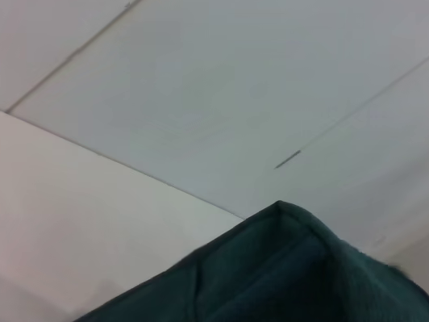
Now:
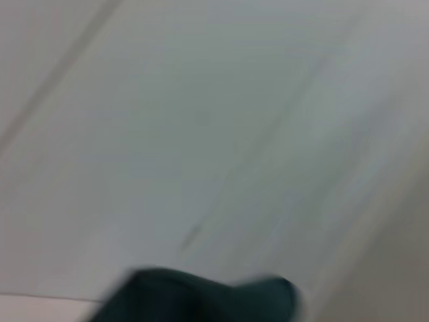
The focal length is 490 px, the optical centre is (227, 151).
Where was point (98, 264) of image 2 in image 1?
[181, 150]
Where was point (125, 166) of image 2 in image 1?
[241, 56]
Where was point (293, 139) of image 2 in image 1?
[421, 82]
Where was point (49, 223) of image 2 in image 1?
[148, 93]
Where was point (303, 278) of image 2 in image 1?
[362, 226]
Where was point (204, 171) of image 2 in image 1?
[316, 88]
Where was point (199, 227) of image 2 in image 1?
[287, 145]
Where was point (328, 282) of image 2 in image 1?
[383, 238]
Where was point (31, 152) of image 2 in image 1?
[154, 8]
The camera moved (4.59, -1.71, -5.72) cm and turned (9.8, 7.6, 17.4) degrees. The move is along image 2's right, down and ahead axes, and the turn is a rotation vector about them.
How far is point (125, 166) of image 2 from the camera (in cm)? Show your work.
In image 1: (241, 56)
Lens distortion: small
With the camera's turn undone = (241, 56) rotated by (-9.8, -7.6, -17.4) degrees = (161, 149)
Disparity in x = 161 − 125 = 36 px
Pixels from centre = 161 − 227 = -66 px
Depth = (focal length × move right − pixels from centre × move ahead) ÷ disparity = (490 × 4.59 − (-66) × (-5.72)) ÷ 36 = (2249.1 − 377.52) ÷ 36 = 1871.58 ÷ 36 = 52.0 cm
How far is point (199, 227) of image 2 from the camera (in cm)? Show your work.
In image 1: (287, 145)
Lens distortion: small
With the camera's turn undone = (287, 145) rotated by (-9.8, -7.6, -17.4) degrees = (231, 220)
Disparity in x = 231 − 199 = 32 px
Pixels from centre = 231 − 227 = 4 px
Depth = (focal length × move right − pixels from centre × move ahead) ÷ disparity = (490 × 4.59 − 4 × (-5.72)) ÷ 32 = (2249.1 − (-22.88)) ÷ 32 = 2271.98 ÷ 32 = 71.0 cm
